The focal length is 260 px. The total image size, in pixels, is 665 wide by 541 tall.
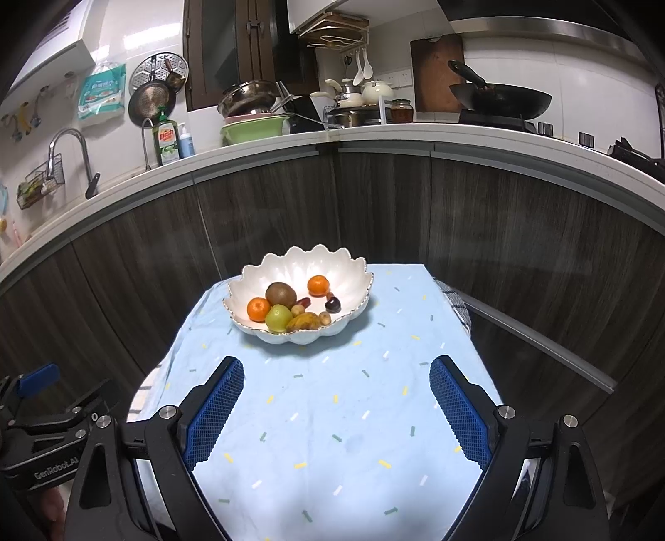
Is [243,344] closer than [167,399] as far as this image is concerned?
No

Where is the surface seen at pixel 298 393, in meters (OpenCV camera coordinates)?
(-0.055, 0.152, 0.344)

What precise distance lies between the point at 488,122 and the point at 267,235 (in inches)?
28.30

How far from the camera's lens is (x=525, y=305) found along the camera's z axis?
0.430 meters

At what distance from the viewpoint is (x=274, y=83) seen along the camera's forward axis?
824 mm

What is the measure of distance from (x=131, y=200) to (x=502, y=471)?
747 millimetres

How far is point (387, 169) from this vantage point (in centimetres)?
60.4

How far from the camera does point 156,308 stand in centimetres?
61.2

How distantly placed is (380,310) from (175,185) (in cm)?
58.3

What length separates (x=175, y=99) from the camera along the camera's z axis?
2.392 feet

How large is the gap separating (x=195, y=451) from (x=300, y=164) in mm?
783

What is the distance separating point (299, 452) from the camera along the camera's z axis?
26.4 centimetres

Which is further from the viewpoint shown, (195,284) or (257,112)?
(257,112)

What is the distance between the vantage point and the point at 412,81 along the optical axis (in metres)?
0.855

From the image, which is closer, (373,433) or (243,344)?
(373,433)

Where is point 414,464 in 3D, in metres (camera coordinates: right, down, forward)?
(0.090, 0.204, 0.234)

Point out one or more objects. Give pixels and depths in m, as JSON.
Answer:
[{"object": "wok", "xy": [498, 99], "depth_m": 0.423}, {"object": "white counter", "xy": [374, 135], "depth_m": 0.562}]

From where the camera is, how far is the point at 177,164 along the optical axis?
49.0cm
